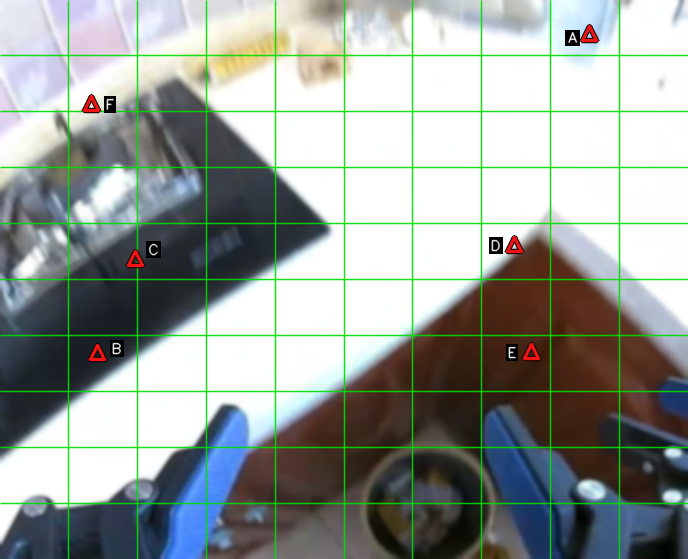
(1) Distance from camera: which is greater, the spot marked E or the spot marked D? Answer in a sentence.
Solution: As for the spot marked E and the spot marked D, the farther away is the spot marked E.
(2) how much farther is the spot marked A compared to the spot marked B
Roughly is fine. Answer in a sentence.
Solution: Compared with the spot marked B, the spot marked A is farther from the lens by 0.06 m.
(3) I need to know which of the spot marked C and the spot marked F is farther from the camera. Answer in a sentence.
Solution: For the spot marked C versus the spot marked F, the deeper object is the spot marked F.
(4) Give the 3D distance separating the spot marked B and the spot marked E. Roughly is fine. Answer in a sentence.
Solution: The distance from the spot marked B to the spot marked E is 0.45 m.
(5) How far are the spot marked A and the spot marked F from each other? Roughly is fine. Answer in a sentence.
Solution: The distance of the spot marked A from the spot marked F is about 0.73 m.
